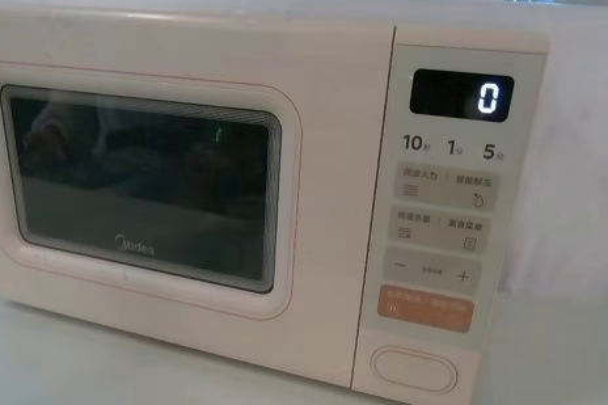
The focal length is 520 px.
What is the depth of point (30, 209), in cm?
41.2
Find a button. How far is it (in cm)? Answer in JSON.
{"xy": [416, 370], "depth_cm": 34.6}
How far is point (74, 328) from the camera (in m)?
0.45
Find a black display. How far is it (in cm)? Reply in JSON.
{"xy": [448, 95], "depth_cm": 28.2}
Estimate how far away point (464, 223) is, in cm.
30.2
